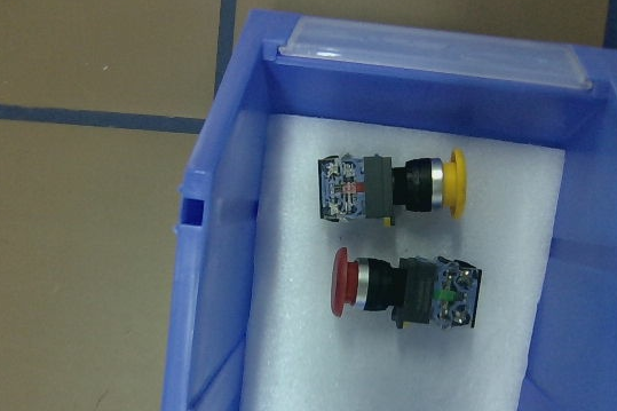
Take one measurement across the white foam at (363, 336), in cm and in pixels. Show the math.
Physical size ≈ 16.7 cm
Edges: (249, 322), (525, 356)
Apparent size = √((525 − 249)² + (356 − 322)²) = 278 px
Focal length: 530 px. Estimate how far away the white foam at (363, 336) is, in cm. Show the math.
Depth = focal length × physical size ÷ apparent size = 530 × 16.7 ÷ 278 = 31.8 cm
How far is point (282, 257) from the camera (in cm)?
31.9
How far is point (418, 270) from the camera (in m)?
0.287
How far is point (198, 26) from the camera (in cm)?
33.7
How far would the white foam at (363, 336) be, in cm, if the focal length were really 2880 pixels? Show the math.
Depth = focal length × physical size ÷ apparent size = 2880 × 16.7 ÷ 278 = 173.0 cm
